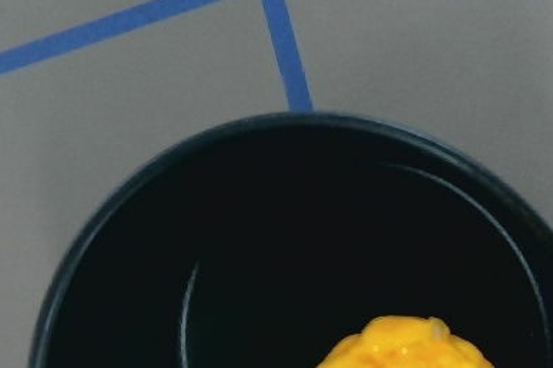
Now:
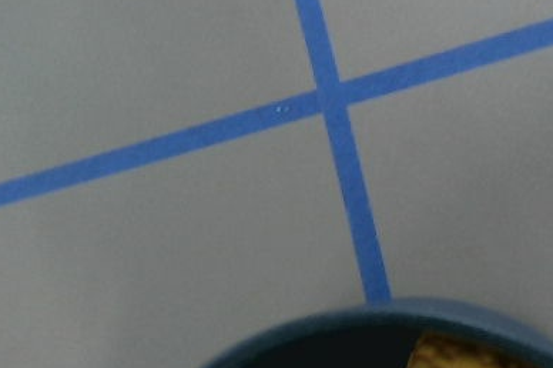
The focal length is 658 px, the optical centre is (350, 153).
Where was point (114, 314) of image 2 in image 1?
[70, 182]
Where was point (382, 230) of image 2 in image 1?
[314, 92]
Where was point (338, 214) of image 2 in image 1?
[274, 80]
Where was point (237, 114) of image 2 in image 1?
out of view
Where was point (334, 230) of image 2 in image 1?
[270, 94]
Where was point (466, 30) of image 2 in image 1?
out of view
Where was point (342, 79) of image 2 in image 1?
out of view
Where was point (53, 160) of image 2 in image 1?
[8, 43]
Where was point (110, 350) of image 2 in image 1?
[67, 215]
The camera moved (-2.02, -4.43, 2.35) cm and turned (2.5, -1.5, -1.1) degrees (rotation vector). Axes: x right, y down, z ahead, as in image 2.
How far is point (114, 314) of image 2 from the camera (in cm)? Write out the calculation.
Match in image 1: (70, 182)
Lens distortion: small
Without the rotation = (70, 182) rotated by (-2.5, 1.5, 1.1) degrees = (89, 205)
Parallax in y = 205 - 314 = -109 px
Pixels from centre = 205 - 153 = 52 px
Depth = (focal length * move down - pixels from centre * move ahead) / parallax = (658 * (-4.43) - 52 * 2.35) / (-109) = (-2914.94 - 122.2) / (-109) = -3037.14 / (-109) = 27.9 cm
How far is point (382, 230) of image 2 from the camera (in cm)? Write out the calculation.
Match in image 1: (314, 92)
Lens distortion: small
Without the rotation = (314, 92) rotated by (-2.5, 1.5, 1.1) degrees = (332, 120)
Parallax in y = 120 - 230 = -110 px
Pixels from centre = 120 - 153 = -33 px
Depth = (focal length * move down - pixels from centre * move ahead) / parallax = (658 * (-4.43) - (-33) * 2.35) / (-110) = (-2914.94 - (-77.55)) / (-110) = -2837.39 / (-110) = 25.8 cm
